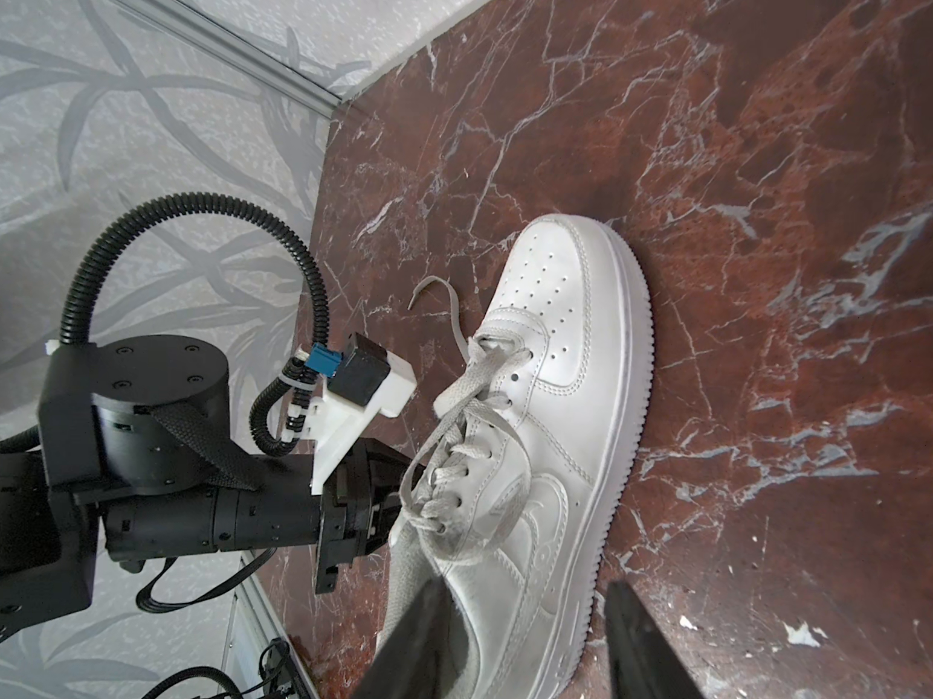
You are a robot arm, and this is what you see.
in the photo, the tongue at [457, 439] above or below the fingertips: Above
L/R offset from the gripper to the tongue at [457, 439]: Left 30 mm
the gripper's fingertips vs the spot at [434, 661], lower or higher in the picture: Higher
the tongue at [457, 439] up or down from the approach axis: Down
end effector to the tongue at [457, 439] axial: 108 mm
